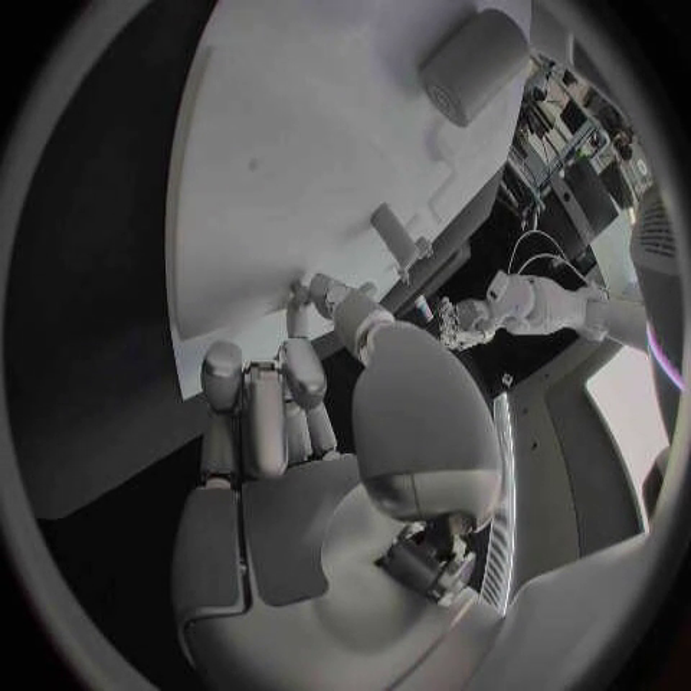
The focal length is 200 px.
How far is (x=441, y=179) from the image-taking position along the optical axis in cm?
15.3

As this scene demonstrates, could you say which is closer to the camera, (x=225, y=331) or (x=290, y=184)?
(x=290, y=184)

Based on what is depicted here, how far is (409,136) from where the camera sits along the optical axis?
8.8cm

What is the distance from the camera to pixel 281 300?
144 millimetres

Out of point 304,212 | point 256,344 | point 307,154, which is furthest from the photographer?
point 256,344

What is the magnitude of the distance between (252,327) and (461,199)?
1.057 feet

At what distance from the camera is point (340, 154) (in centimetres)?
7.6

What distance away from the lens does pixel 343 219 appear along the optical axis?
0.395 ft

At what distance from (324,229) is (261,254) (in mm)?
44

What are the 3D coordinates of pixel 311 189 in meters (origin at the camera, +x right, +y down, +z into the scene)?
(-0.014, -0.061, 0.083)

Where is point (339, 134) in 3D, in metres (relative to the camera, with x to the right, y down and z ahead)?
(-0.001, -0.074, 0.066)

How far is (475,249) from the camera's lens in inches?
101.17

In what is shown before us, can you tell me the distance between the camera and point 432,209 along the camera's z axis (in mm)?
204

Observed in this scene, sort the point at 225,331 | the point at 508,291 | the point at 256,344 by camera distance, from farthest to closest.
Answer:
the point at 508,291
the point at 256,344
the point at 225,331

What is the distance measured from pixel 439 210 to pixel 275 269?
23.1cm

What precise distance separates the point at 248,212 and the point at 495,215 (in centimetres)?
356.1

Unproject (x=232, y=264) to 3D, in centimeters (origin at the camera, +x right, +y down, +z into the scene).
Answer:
(-5.2, -3.1, 8.2)

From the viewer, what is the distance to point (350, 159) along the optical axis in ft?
0.269

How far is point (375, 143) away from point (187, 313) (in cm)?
12.1

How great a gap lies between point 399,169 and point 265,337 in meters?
0.170

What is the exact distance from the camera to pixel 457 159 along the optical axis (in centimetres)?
13.4

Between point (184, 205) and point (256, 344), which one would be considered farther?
point (256, 344)

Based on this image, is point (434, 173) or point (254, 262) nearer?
point (254, 262)
